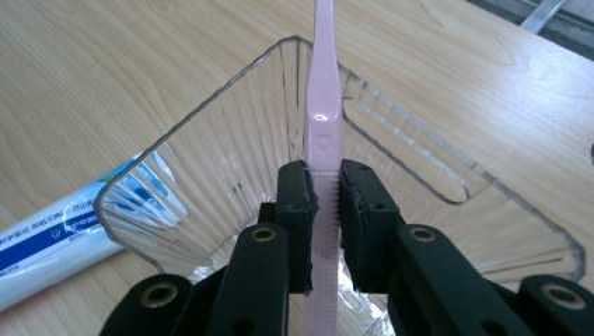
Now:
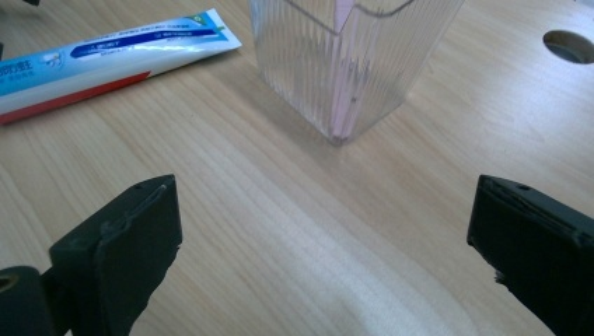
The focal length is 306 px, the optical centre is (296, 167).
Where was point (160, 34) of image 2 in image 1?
[59, 230]
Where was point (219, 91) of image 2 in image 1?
hidden
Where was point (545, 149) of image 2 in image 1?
out of view
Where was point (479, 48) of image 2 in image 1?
[504, 180]
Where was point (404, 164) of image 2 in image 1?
out of view
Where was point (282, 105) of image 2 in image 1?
hidden
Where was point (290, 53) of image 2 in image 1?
hidden
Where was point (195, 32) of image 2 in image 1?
hidden
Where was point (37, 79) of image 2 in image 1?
out of view
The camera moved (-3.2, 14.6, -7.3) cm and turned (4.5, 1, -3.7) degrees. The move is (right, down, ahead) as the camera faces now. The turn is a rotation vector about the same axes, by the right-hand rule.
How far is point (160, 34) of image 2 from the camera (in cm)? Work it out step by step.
In image 1: (59, 230)
Lens distortion: small
Without the rotation = (59, 230) rotated by (-4.5, -1, 3.7) degrees = (42, 240)
Parallax in y = 240 − 34 = 206 px
Pixels from centre = 240 − 167 = 73 px
Depth = (focal length × move down − pixels from centre × move ahead) ÷ parallax = (306 × 14.6 − 73 × (-7.3)) ÷ 206 = (4467.6 − (-532.9)) ÷ 206 = 5000.5 ÷ 206 = 24.3 cm
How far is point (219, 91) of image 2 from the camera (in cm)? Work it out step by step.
In image 1: hidden, so can't triangulate
Depth ≈ 24.3 cm
